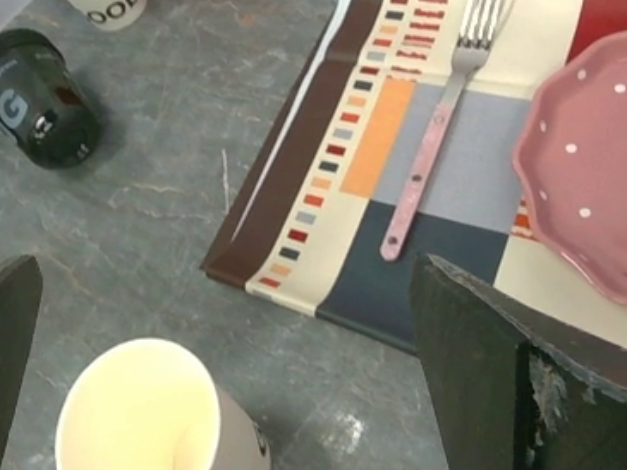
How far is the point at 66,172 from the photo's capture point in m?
0.56

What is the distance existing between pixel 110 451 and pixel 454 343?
0.28 m

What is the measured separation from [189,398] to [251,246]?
0.12m

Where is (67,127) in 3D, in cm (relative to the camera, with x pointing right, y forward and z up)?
(-19.6, 51.4, 8.5)

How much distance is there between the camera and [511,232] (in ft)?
1.39

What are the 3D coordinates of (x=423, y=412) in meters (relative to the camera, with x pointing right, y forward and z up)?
(0.060, 0.396, -0.099)

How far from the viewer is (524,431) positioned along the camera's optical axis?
0.10 meters

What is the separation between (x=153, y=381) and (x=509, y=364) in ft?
0.94

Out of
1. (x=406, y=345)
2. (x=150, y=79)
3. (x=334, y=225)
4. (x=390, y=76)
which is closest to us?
(x=406, y=345)

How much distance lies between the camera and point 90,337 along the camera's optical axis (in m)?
0.48

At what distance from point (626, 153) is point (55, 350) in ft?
1.32

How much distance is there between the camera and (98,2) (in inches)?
22.86

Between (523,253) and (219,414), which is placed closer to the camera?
(219,414)

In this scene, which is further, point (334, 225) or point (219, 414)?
point (334, 225)

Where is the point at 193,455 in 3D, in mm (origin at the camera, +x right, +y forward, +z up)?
(-74, 415, -134)

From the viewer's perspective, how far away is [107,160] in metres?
0.55

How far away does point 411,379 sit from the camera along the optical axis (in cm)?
40.6

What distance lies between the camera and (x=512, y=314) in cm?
11.2

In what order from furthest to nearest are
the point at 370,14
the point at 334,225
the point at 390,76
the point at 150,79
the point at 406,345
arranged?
the point at 150,79 → the point at 370,14 → the point at 390,76 → the point at 334,225 → the point at 406,345

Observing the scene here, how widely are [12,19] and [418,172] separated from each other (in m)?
0.50

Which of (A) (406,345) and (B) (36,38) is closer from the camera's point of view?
(A) (406,345)

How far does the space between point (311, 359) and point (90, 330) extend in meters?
0.17

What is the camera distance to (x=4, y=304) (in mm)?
123
